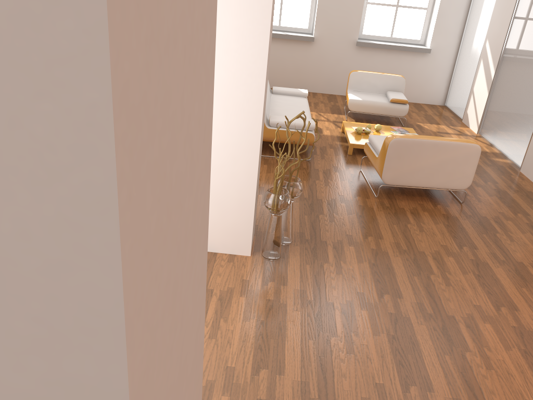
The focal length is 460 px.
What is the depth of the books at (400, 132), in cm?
628.2
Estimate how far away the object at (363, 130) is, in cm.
611.7
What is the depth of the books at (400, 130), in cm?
643.4
